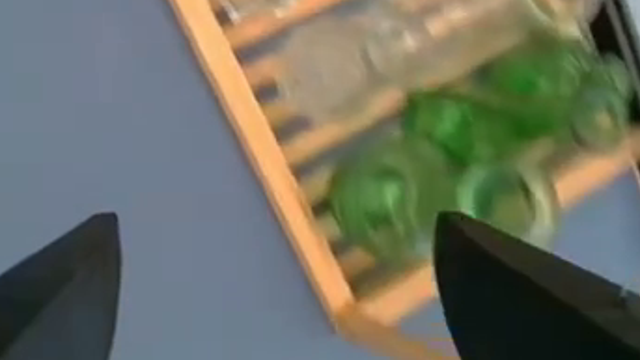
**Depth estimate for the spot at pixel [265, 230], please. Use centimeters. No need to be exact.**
38 centimeters

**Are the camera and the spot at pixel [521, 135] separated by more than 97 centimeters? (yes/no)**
no

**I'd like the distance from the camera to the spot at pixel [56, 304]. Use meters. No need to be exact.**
0.07 meters

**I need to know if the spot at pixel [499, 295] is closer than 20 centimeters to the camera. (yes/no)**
yes

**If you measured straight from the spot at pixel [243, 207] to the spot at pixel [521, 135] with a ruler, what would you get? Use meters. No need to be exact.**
0.18 meters

